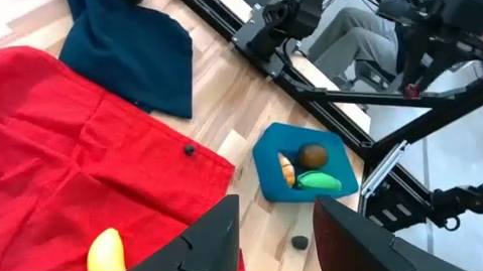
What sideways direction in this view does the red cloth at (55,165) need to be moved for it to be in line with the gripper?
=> right
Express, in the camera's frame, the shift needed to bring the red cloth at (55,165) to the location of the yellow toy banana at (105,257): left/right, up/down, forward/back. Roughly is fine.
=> right by 70 millimetres, down by 97 millimetres, back by 29 millimetres
